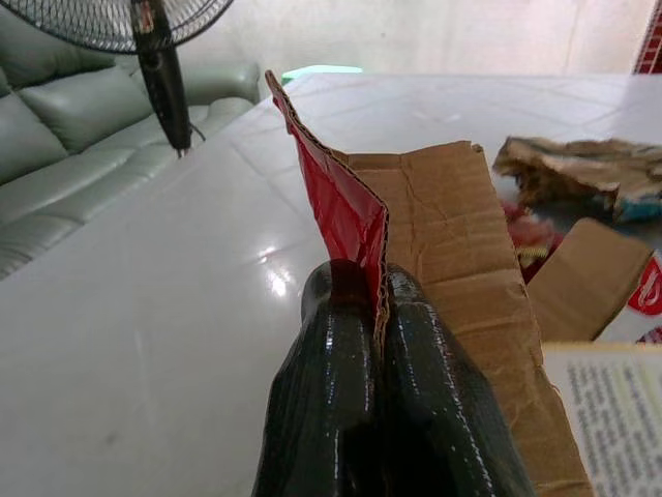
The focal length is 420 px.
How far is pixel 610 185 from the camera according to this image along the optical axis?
0.750 ft

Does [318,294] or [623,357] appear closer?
[318,294]

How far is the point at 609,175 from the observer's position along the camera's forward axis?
0.806 feet

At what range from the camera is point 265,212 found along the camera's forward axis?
298mm

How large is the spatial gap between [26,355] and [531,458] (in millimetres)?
202

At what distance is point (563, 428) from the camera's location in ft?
0.305

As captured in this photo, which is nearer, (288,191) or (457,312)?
(457,312)

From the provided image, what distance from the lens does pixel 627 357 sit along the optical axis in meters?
0.144

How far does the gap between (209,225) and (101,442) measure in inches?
6.30

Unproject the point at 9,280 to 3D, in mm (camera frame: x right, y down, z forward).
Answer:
(-181, 18, 234)

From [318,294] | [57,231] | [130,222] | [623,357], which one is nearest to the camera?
[318,294]

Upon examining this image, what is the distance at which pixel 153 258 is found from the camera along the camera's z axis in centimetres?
25.0

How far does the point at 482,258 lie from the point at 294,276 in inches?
4.91

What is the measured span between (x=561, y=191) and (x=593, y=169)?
0.89 inches

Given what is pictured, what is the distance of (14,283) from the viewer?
0.231 metres

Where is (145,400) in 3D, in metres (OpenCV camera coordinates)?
(-0.074, 0.059, 0.163)

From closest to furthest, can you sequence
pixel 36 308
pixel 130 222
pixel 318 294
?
1. pixel 318 294
2. pixel 36 308
3. pixel 130 222

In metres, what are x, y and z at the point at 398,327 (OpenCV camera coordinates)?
(0.010, 0.013, 0.068)

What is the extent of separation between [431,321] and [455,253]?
6.2 cm

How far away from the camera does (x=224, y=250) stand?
25.6cm

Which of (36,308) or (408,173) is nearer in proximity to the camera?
(408,173)

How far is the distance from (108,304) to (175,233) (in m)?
0.074

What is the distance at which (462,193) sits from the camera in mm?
143
